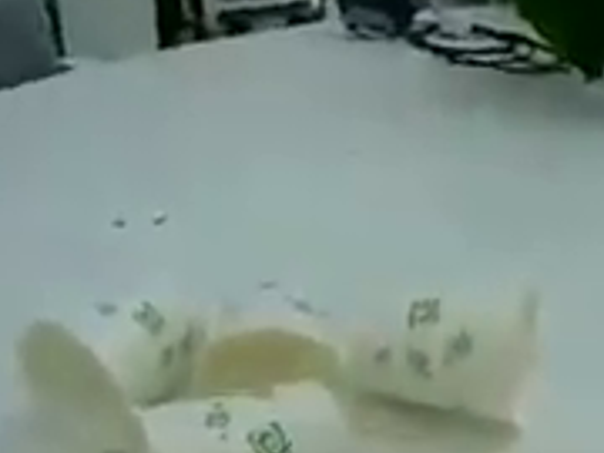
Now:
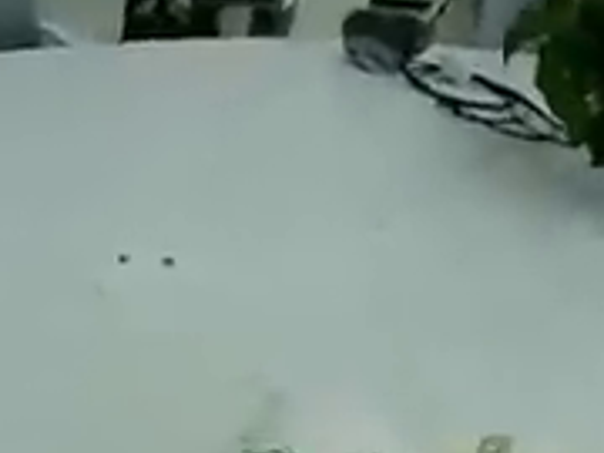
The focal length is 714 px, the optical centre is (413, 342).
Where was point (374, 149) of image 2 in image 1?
[370, 104]
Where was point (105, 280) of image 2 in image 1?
[103, 249]
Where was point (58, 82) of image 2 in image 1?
[70, 101]
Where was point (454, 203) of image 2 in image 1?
[448, 136]
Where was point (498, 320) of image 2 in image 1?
[484, 228]
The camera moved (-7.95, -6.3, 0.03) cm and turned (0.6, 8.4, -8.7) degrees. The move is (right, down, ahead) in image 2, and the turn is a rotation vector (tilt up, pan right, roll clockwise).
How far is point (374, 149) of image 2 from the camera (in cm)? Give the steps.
Match in image 1: (370, 104)
Lens distortion: too large to triangulate
Depth ≈ 78.4 cm
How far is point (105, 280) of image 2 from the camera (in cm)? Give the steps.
Match in image 1: (103, 249)
Lens distortion: too large to triangulate
Depth ≈ 46.7 cm
